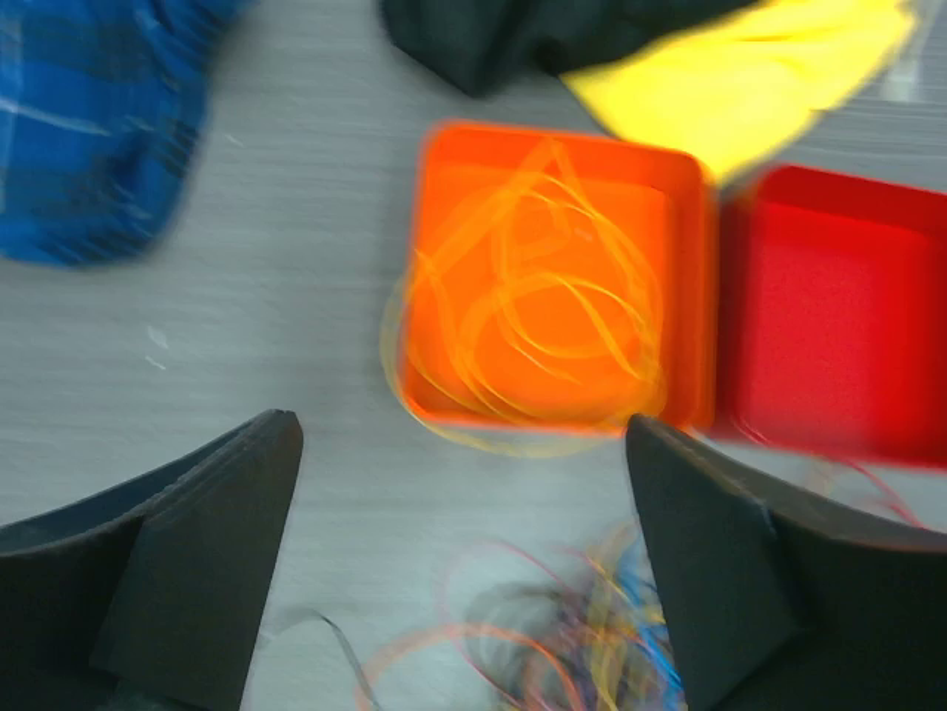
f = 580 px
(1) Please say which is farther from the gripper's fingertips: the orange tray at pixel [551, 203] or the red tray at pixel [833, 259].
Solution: red tray
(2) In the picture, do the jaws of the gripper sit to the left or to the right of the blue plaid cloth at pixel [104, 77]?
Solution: right
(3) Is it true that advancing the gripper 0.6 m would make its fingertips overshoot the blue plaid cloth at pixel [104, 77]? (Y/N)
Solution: Y
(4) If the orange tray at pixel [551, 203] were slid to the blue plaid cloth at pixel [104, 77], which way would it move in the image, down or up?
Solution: up
